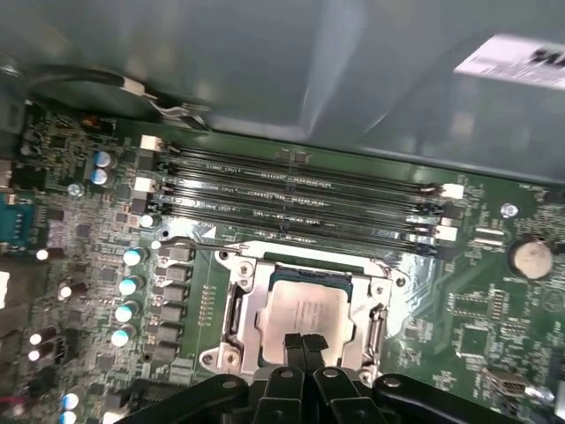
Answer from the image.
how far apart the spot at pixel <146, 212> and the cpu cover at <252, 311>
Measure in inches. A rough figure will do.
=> 3
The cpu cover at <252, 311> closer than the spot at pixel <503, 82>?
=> No
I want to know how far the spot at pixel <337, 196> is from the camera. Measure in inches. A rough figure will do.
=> 7
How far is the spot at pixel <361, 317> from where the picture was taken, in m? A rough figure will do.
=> 0.18
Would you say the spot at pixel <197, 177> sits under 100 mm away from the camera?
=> No
